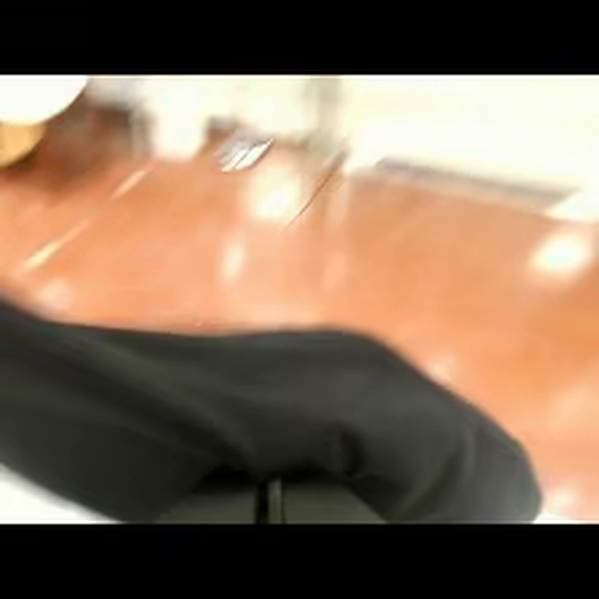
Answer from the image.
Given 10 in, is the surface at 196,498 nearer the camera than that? Yep.
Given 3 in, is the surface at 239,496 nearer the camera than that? Nope.
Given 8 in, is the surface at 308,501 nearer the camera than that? Yep.
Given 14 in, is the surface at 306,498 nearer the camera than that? Yep.
